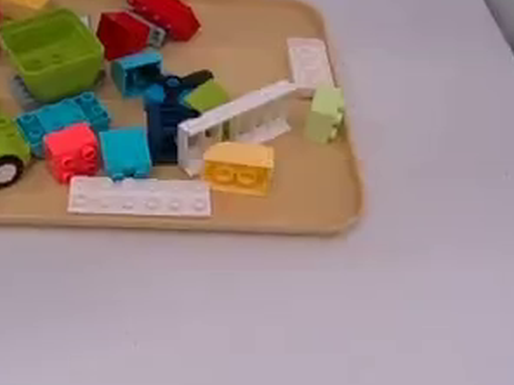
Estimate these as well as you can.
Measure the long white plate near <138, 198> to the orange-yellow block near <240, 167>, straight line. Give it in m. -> I get 0.074m.
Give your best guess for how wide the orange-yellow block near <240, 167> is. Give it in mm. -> Roughly 48mm.
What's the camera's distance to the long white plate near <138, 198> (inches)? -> 18.2in from the camera.
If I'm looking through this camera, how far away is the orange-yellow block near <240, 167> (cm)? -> 47.1cm or so.
